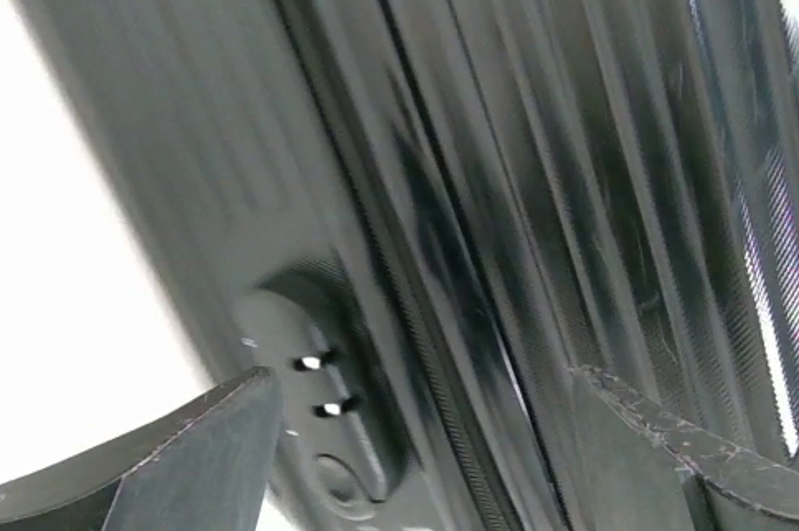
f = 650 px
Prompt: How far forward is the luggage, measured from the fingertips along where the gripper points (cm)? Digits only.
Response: 4.6

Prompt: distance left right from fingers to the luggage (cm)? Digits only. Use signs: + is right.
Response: 0.3

